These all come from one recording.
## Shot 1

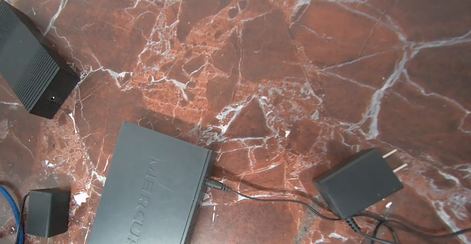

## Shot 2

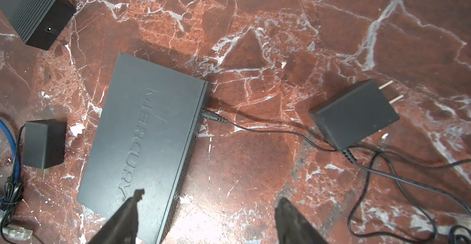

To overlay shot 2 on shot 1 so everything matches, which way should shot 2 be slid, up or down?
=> Down
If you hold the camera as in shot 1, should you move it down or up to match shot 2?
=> Down
